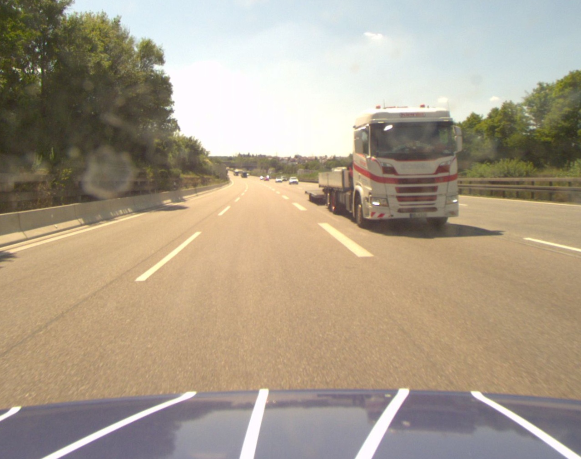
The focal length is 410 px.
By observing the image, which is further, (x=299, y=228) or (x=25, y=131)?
(x=25, y=131)

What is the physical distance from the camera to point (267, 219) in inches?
654

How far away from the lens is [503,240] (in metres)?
10.3

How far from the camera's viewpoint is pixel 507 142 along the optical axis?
65.5 metres

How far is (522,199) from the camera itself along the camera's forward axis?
23595 mm

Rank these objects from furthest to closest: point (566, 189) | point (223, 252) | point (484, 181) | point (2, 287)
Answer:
1. point (484, 181)
2. point (566, 189)
3. point (223, 252)
4. point (2, 287)

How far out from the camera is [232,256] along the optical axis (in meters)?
9.20

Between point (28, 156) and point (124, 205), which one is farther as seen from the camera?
point (124, 205)

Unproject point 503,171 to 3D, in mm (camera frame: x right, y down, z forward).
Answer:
(13232, -3774, 26733)

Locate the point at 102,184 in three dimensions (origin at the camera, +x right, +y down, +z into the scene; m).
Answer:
(-9.85, -2.39, 20.75)

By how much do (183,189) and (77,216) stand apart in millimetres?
26058

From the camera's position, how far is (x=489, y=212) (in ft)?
55.9

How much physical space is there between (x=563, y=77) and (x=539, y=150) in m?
11.0

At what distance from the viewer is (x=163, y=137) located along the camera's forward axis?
34.3 meters

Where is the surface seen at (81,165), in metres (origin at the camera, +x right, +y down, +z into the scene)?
(-9.57, -2.94, 17.92)

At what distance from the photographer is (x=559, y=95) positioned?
182 feet

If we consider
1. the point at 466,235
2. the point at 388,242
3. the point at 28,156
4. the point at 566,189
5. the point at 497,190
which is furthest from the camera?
the point at 497,190

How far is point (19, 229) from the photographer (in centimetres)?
1119

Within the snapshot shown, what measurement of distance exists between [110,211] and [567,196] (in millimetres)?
21144

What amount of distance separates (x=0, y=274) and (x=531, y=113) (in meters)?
70.3

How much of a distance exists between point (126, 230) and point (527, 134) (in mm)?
63648

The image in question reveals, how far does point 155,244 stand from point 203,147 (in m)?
53.9

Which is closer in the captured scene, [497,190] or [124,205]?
[124,205]
